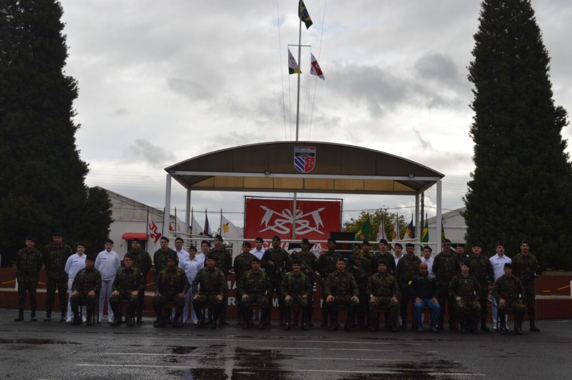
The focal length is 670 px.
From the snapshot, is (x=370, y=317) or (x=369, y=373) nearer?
(x=369, y=373)

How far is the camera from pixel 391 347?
1167cm

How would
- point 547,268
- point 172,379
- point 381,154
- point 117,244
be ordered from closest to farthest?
1. point 172,379
2. point 381,154
3. point 547,268
4. point 117,244

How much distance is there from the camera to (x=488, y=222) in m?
29.4

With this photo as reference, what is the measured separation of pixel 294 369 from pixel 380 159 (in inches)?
434

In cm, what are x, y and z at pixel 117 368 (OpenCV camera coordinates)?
(-224, 237, 884)

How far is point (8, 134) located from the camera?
106 ft

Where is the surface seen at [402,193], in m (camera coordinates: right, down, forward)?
(3.92, 0.11, 22.41)

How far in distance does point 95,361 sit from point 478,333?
8.32 m

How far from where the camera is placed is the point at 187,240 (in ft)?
69.8

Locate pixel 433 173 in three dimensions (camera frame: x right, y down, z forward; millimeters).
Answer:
(4227, -479, 19031)

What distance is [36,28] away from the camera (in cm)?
3362

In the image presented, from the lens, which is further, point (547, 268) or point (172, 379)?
point (547, 268)

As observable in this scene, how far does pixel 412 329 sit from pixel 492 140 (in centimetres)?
1760

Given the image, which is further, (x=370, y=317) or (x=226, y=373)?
(x=370, y=317)

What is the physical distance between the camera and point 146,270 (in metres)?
15.7

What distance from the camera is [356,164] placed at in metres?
19.3

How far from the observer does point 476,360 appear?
10148 mm

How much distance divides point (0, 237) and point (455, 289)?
22.4 meters

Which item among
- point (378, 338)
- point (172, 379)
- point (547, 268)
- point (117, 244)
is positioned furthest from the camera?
point (117, 244)

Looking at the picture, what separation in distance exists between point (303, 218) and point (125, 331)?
9.89m

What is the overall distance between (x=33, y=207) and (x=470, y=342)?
23.9 m

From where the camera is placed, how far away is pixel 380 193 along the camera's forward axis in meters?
22.5
